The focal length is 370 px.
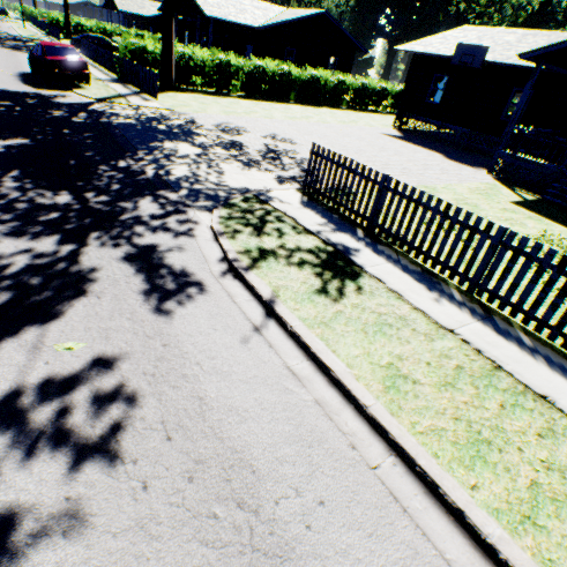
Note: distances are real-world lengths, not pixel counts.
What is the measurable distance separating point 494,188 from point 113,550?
15865mm

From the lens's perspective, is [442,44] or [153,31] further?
[153,31]

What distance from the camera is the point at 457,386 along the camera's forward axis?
4356mm

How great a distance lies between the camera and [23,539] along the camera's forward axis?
2.43m

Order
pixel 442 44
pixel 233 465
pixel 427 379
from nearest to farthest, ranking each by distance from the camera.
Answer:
1. pixel 233 465
2. pixel 427 379
3. pixel 442 44

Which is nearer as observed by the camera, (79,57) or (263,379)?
(263,379)

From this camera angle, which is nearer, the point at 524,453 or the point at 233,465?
the point at 233,465

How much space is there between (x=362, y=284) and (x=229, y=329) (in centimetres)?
241

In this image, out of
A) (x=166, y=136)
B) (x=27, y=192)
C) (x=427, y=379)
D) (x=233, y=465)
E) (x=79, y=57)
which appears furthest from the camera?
(x=79, y=57)

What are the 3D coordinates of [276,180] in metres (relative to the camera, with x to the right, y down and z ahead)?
(-0.21, -2.85, 10.12)

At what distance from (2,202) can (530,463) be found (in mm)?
8252

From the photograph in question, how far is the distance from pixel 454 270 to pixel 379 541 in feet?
16.0

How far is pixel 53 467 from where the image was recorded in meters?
2.84

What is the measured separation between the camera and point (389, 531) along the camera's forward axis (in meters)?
2.97

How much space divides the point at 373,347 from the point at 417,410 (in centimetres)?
95

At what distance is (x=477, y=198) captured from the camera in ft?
41.1

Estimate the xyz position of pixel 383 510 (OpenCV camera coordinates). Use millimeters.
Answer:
(812, 1850, 3100)

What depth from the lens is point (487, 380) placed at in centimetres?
454

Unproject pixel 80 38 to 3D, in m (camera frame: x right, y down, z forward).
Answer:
(-16.97, -20.42, 29.62)

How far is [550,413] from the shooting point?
426cm

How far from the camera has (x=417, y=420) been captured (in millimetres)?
3809

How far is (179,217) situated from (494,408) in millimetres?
5768

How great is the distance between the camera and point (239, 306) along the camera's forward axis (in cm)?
504
